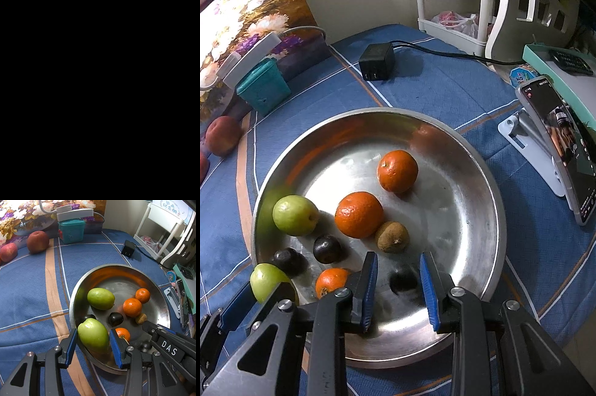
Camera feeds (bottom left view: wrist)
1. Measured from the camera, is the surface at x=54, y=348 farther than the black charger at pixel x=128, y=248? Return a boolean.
False
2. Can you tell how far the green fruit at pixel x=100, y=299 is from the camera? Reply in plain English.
Its depth is about 15.5 centimeters.
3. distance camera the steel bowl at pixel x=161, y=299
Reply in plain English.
Roughly 20.1 centimeters.
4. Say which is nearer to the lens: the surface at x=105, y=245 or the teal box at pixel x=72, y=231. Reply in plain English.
The teal box at pixel x=72, y=231 sits closer.
